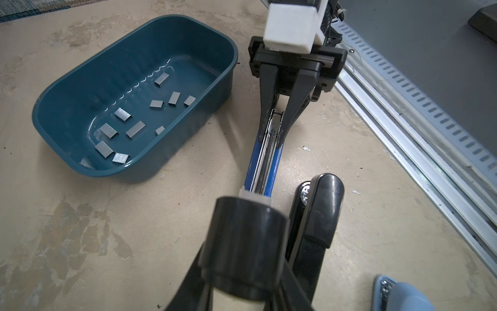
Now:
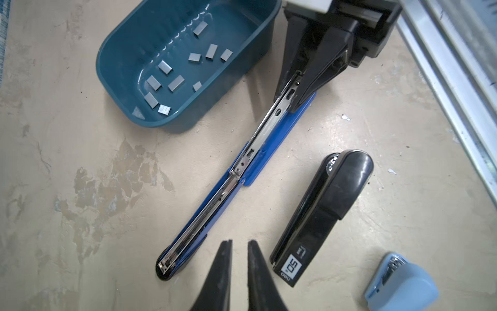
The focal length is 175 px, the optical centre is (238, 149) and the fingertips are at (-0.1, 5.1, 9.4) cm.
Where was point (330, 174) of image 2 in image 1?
[308, 201]
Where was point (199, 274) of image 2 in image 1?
out of view
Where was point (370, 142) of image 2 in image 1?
[332, 168]
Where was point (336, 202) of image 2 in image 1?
[321, 229]
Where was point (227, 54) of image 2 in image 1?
[191, 99]
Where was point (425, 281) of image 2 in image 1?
[419, 298]
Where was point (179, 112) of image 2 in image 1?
[139, 157]
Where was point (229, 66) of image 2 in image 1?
[193, 109]
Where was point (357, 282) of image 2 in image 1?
out of view
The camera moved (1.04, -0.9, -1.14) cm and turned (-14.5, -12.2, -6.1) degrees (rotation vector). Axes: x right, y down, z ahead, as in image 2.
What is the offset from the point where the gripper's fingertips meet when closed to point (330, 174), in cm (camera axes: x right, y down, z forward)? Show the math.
In image 1: (308, 201)
Lens distortion: small
Without the rotation = (308, 201) rotated by (14.5, 12.2, 6.1) degrees = (347, 168)
Disparity in x = 347 - 330 = 17 px
Pixels from centre = 347 - 238 = 109 px
Depth = (focal length * move right - pixels from centre * move ahead) / disparity = (175 * 1.04 - 109 * (-1.14)) / 17 = (182 - (-124.26)) / 17 = 306.26 / 17 = 18.0 cm
Right of the camera ~ 9.5 cm
Down from the camera ~ 2.4 cm
Offset = (right, down, depth) - fingertips = (9.5, 2.4, 18.0) - (-0.1, 5.1, 9.4) = (9.6, -2.7, 8.6) cm
Would closing now pinch that exact spot? no
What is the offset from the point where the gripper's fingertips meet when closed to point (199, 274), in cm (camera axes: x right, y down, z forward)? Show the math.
In image 1: out of view, so can't triangulate
Estimated depth ~ 22.2 cm
Right of the camera ~ -5.0 cm
Down from the camera ~ 14.8 cm
Offset = (right, down, depth) - fingertips = (-5.0, 14.8, 22.2) - (-0.1, 5.1, 9.4) = (-4.9, 9.7, 12.8) cm
Would closing now pinch that exact spot? no
